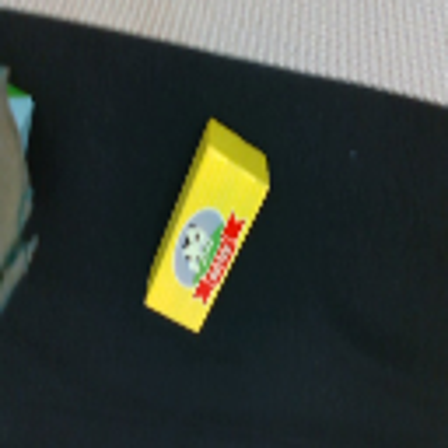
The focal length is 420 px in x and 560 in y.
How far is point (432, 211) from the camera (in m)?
0.235
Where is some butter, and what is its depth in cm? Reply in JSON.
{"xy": [225, 187], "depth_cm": 20.7}
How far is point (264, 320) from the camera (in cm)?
27.1
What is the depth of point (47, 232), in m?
0.240
